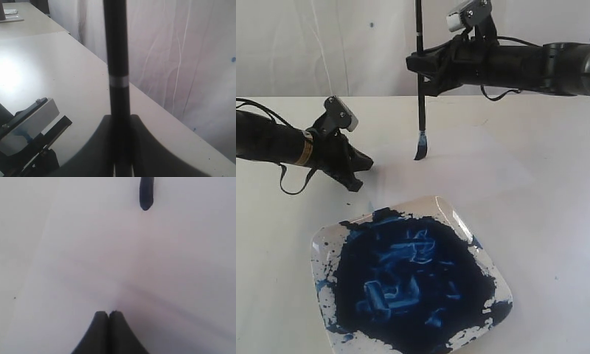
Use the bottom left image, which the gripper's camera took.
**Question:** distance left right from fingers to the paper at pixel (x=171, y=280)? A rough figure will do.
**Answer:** Best guess: 4 centimeters to the right.

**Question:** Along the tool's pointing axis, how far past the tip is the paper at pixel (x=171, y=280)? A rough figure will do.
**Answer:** Estimated 3 centimeters.

